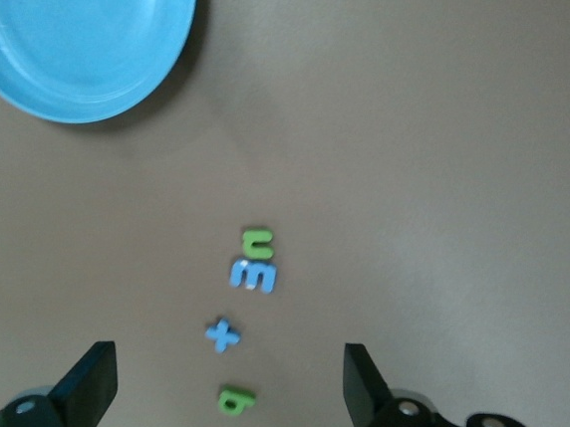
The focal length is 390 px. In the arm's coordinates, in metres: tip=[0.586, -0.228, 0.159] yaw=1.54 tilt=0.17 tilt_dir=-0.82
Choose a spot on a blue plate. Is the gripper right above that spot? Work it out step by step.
Blue plate: at (75, 50)
Going straight down, the gripper lands at: (265, 254)
Error right in the image ~ -0.149 m
Error up in the image ~ 0.166 m
Image right, in the arm's axes = (cos(yaw), sin(yaw)) = (cos(1.54), sin(1.54)) = (0.031, 1.000)
Image up, in the arm's axes = (-sin(yaw), cos(yaw)) = (-1.000, 0.031)
Move = error right * image right + error up * image up = -0.149 * (0.031, 1.000) + 0.166 * (-1.000, 0.031) = (-0.171, -0.144) m
New position = tip + move = (0.586, -0.228) + (-0.171, -0.144) = (0.415, -0.372) m
Length of the move = sqrt((-0.171)**2 + (-0.144)**2) = 0.224 m
Lined up (within 0.02 m)? 0.224 >= 0.02, so no
